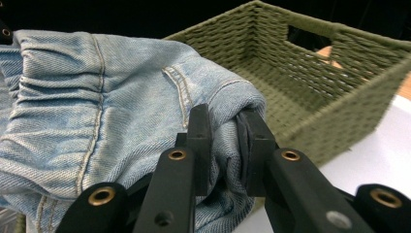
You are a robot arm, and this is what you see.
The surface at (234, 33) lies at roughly 383 mm from the camera.
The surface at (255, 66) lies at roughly 420 mm from the camera.
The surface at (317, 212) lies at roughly 48 mm from the camera.
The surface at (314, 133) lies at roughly 186 mm from the camera.
